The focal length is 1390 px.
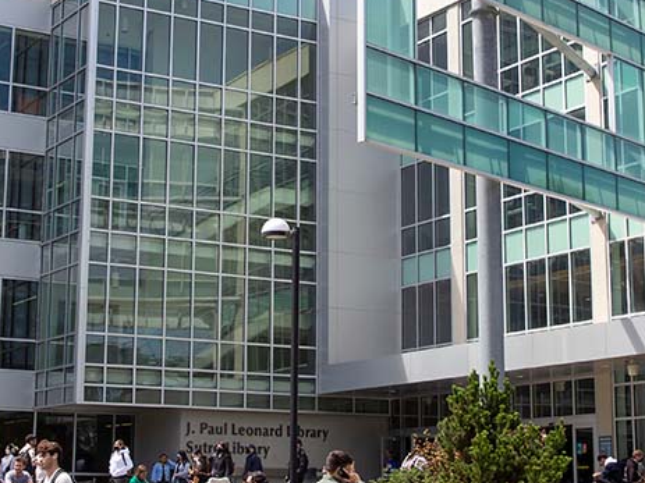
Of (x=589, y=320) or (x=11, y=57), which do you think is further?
(x=11, y=57)

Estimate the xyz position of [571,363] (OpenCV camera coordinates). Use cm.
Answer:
(581, 285, 3253)

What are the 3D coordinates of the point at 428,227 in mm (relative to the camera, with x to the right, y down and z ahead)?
(3038, -405, 39876)

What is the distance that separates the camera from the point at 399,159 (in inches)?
1651

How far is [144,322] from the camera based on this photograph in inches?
1465

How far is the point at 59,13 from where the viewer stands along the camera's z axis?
4008 centimetres

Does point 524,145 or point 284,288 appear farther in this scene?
point 284,288

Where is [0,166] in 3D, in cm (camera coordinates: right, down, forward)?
(-913, -214, 3948)

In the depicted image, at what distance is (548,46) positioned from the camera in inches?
1354

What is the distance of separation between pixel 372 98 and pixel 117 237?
13736 millimetres

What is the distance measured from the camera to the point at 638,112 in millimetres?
31796

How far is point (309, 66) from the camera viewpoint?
41557 millimetres

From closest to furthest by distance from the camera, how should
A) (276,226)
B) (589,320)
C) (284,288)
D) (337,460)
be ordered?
(337,460) → (276,226) → (589,320) → (284,288)

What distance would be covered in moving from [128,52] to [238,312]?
7819 millimetres

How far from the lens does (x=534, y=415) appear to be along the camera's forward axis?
117 feet

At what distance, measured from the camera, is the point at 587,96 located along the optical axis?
32.5 meters

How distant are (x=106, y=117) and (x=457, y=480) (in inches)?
754

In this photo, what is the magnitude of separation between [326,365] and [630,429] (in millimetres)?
9842

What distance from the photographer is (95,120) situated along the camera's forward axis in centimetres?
3722

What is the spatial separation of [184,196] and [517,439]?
18.6 metres

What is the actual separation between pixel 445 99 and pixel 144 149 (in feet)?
44.0

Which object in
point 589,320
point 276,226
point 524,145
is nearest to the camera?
point 276,226

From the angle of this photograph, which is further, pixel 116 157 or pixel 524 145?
pixel 116 157
